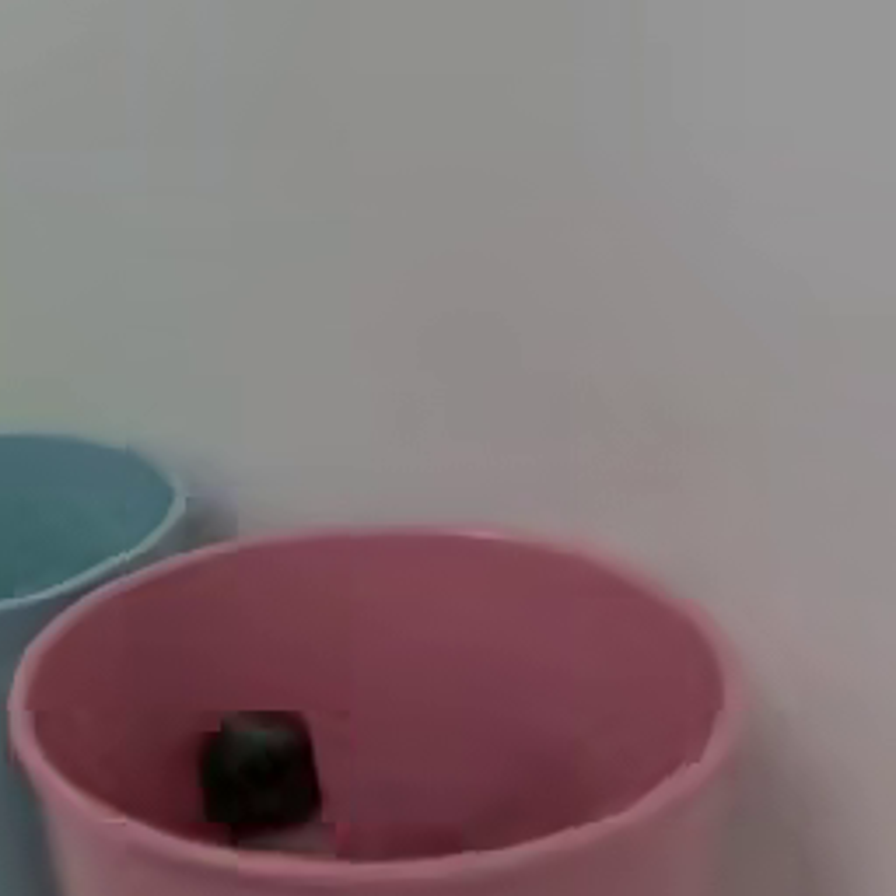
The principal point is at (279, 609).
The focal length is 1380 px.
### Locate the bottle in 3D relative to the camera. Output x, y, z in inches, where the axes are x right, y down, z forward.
(-0.3, 1.9, 15.7)

